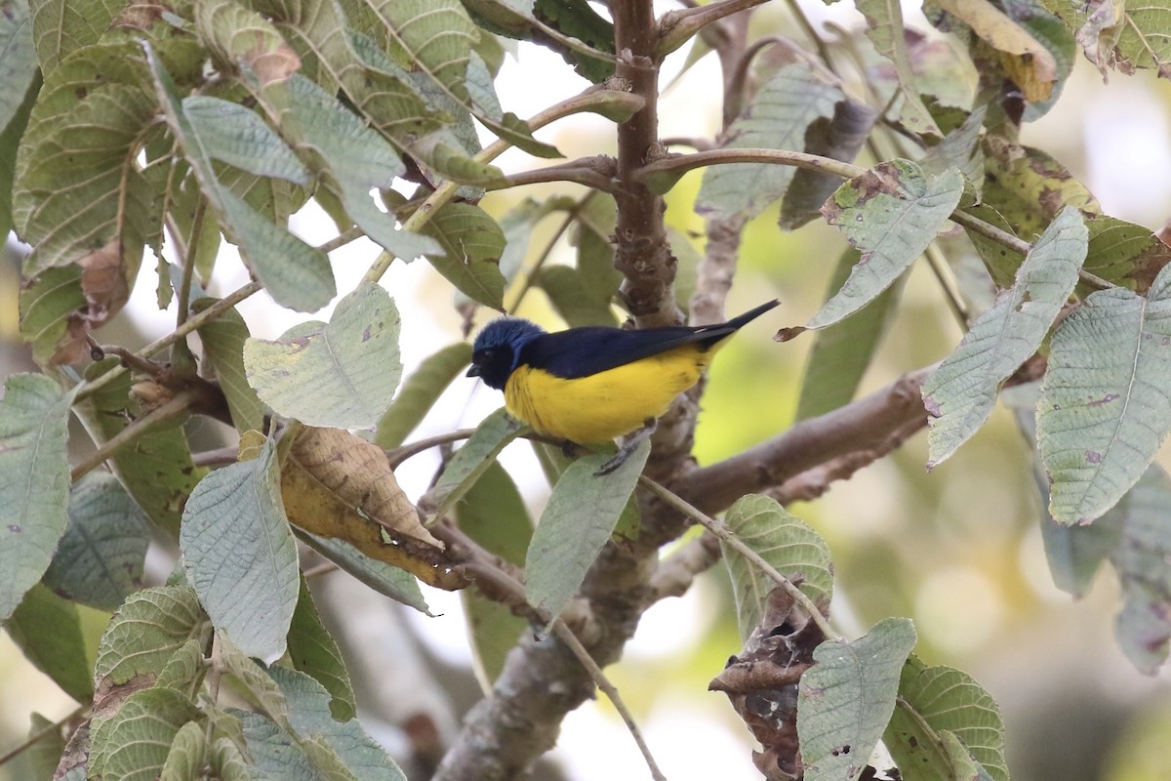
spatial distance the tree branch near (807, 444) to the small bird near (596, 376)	12.1 centimeters
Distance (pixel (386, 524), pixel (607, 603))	19.9 centimeters
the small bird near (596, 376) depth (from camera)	73.2 centimeters
